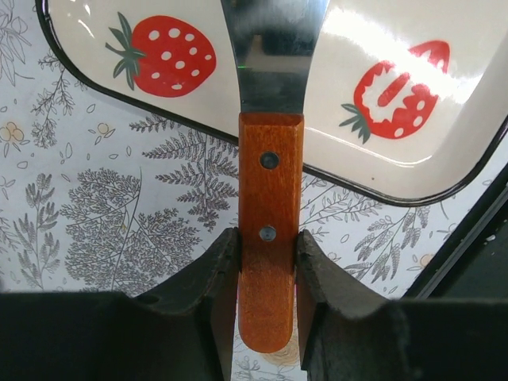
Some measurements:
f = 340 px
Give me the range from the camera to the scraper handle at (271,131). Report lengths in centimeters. The depth is 11.5cm.
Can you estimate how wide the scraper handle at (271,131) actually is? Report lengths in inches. 0.8in
